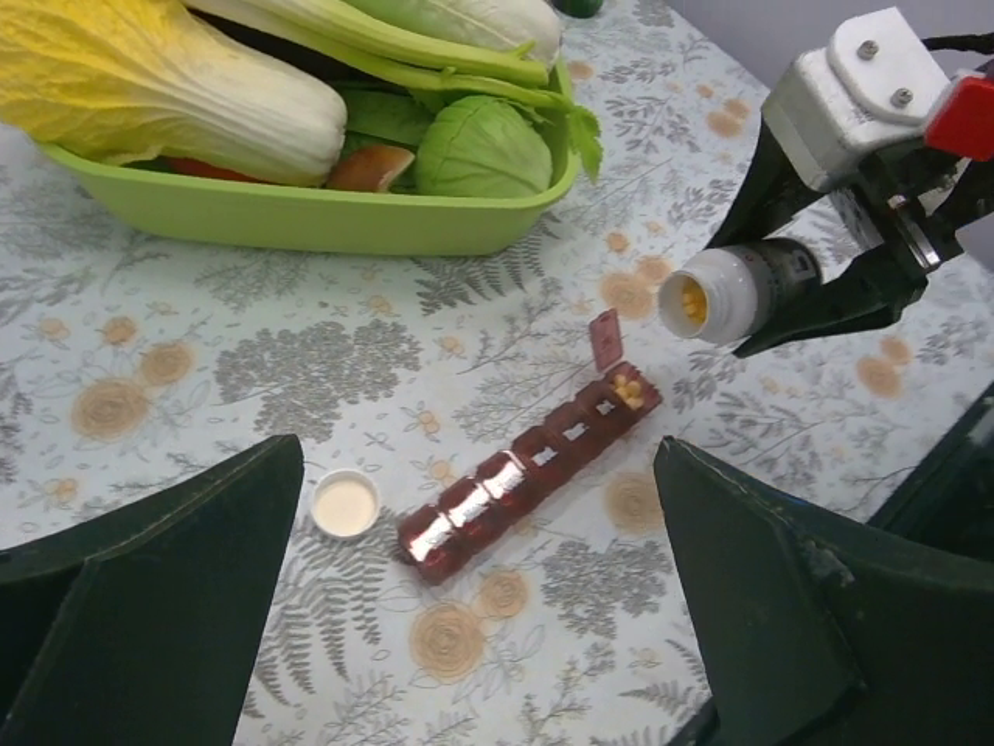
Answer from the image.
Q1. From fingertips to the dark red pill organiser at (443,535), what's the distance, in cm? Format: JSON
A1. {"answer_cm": 20}

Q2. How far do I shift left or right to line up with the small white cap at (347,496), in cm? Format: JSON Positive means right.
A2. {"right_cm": -8}

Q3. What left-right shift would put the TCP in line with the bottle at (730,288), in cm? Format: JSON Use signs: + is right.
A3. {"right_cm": 12}

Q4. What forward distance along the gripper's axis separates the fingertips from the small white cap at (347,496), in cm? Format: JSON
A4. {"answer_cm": 9}

